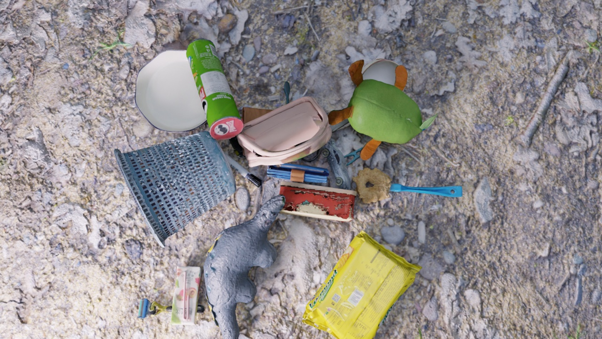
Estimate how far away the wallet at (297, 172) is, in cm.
96.0
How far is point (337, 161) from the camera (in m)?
0.963
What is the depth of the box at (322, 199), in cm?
95.3
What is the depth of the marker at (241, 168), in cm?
100.6
